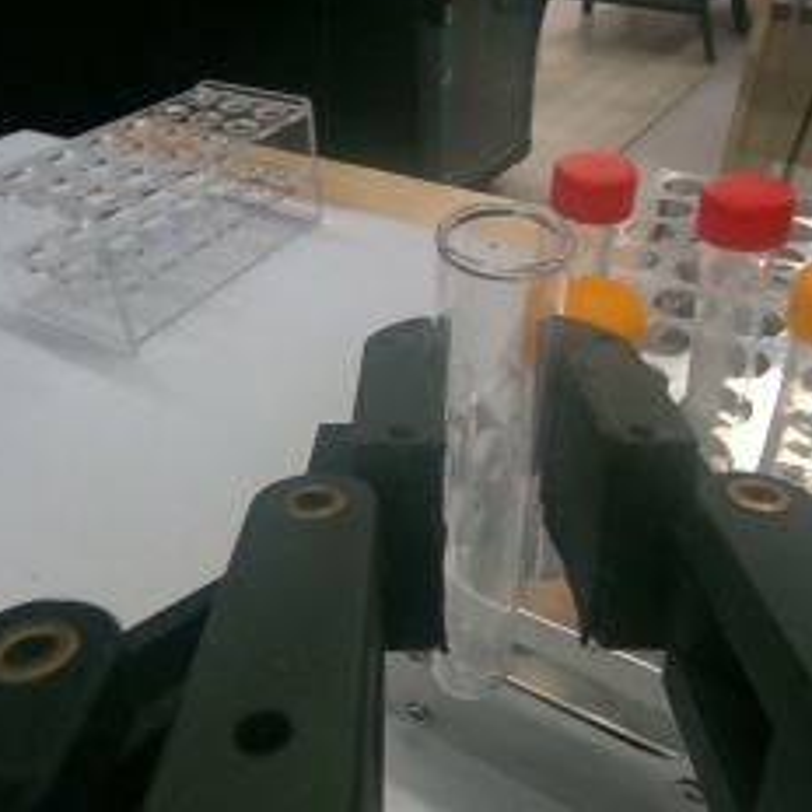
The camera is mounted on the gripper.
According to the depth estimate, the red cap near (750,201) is 16.7 cm from the camera.
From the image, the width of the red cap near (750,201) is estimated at 2.0 cm.
